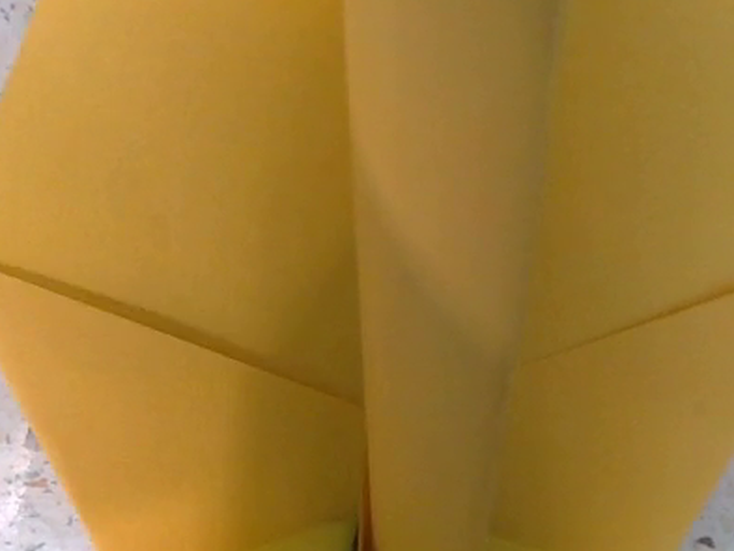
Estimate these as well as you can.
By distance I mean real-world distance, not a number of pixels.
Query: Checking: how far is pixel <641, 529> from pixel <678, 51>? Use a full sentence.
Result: The real-world distance between pixel <641, 529> and pixel <678, 51> is approximately 2.3 in.
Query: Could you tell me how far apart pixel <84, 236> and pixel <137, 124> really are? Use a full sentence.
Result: Pixel <137, 124> lies at a distance from pixel <84, 236> of about 0.5 in.
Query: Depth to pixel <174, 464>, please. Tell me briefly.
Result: The photo places pixel <174, 464> at a depth of 3.5 in.
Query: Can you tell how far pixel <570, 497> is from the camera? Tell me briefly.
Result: The depth of pixel <570, 497> is 3.5 in.
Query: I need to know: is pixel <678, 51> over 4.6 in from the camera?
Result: No
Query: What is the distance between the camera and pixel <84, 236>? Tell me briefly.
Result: Pixel <84, 236> has a depth from the camera of 3.3 in.
